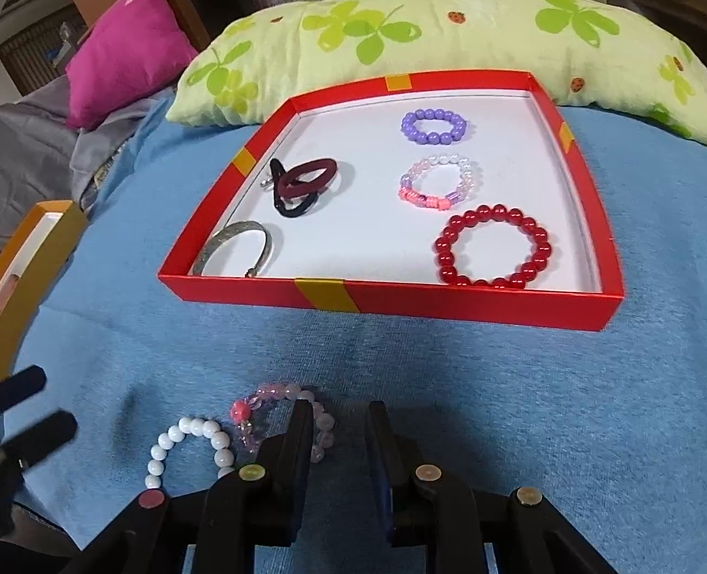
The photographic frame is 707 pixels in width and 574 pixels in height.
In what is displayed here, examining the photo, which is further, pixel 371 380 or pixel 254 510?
pixel 371 380

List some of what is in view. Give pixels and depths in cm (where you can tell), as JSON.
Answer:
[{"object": "pink bead bracelet", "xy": [270, 401]}, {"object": "white bead bracelet", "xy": [192, 442]}, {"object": "orange box", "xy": [21, 287]}, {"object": "red tray", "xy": [384, 298], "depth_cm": 15.1}, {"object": "red bracelet", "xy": [492, 252]}]

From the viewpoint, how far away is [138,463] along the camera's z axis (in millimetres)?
148

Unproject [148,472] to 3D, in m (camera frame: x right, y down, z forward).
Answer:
(-0.118, 0.105, 0.143)

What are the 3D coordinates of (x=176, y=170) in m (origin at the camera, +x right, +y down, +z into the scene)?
(-0.243, -0.171, 0.400)

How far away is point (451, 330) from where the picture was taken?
151 mm

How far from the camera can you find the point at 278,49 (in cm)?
33.3

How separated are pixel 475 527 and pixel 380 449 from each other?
1.50 inches

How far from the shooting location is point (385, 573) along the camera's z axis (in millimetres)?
93

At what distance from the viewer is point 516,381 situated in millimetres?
127

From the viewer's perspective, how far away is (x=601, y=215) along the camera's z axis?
0.134 metres

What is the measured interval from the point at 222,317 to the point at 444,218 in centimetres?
14.9

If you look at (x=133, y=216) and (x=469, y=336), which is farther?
(x=133, y=216)

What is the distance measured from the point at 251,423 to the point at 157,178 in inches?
16.66

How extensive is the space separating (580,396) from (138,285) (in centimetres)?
32.4

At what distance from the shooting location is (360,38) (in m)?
0.297

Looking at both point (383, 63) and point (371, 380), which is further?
point (383, 63)

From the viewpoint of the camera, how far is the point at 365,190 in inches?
8.88
